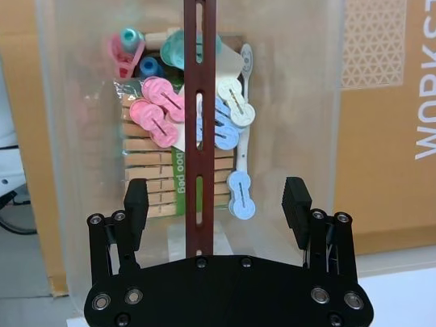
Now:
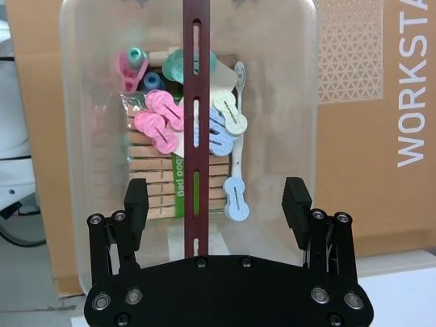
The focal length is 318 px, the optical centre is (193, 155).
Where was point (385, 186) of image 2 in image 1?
[401, 179]
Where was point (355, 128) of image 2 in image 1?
[371, 118]
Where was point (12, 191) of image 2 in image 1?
[5, 181]
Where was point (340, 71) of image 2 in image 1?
[356, 54]
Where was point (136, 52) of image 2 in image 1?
[130, 34]
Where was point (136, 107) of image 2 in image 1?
[132, 96]
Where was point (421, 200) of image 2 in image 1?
out of view
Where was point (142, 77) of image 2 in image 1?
[138, 62]
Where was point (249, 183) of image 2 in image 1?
[255, 178]
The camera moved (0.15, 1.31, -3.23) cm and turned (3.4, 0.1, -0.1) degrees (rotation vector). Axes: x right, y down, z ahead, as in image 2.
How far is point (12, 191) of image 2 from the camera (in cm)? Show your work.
Match in image 1: (5, 181)
Lens distortion: small
Without the rotation = (5, 181) rotated by (-3.4, -0.1, 0.1) degrees = (3, 200)
Parallax in x = 3 − 12 = -9 px, too small to triangulate
Estimated depth ≈ 63.8 cm
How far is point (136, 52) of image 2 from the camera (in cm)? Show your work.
Match in image 1: (130, 34)
Lens distortion: small
Without the rotation = (130, 34) rotated by (-3.4, -0.1, 0.1) degrees = (131, 55)
Parallax in x = 131 − 136 = -5 px, too small to triangulate
Estimated depth ≈ 35.8 cm
